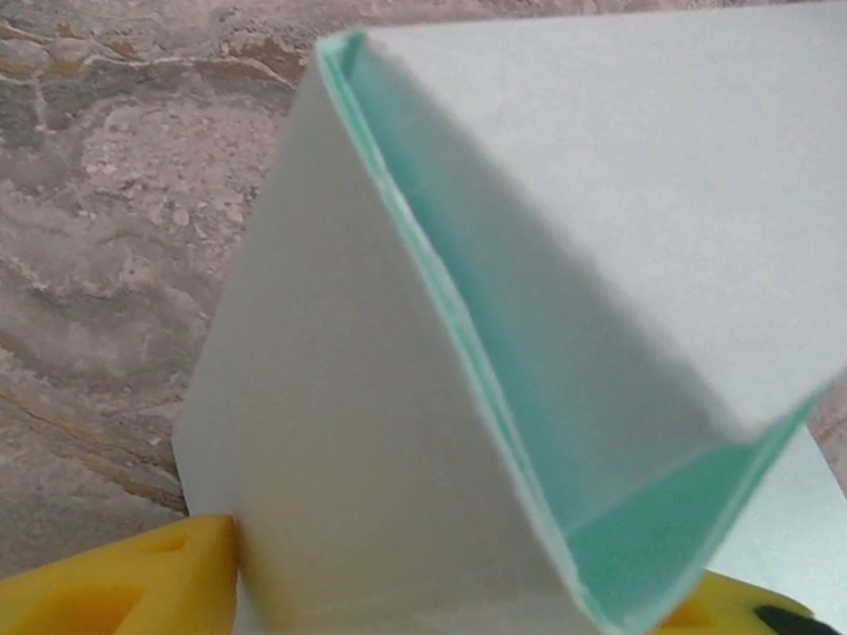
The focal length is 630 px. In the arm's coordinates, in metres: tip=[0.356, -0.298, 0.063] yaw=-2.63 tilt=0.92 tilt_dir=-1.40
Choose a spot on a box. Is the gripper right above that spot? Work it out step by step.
Box: at (376, 457)
Going straight down, the gripper lands at: (358, 549)
Gap right in the image ≈ -0.015 m (as if seen from straight overhead; perspective puts the point's pixel right of the landing spot)
Gap up in the image ≈ 0.006 m
Image right, in the arm's axes = (cos(yaw), sin(yaw)) = (cos(-2.63), sin(-2.63)) = (-0.872, -0.490)
Image up, in the arm's axes = (-sin(yaw), cos(yaw)) = (0.490, -0.872)
Move = gap right × image right + gap up × image up = -0.015 × (-0.872, -0.490) + 0.006 × (0.490, -0.872) = (0.016, 0.002) m
New position = tip + move = (0.356, -0.298) + (0.016, 0.002) = (0.372, -0.296) m
Length of the move = √(0.016² + 0.002²) = 0.016 m
Lined up (within 0.02 m)? 0.016 < 0.02, so yes
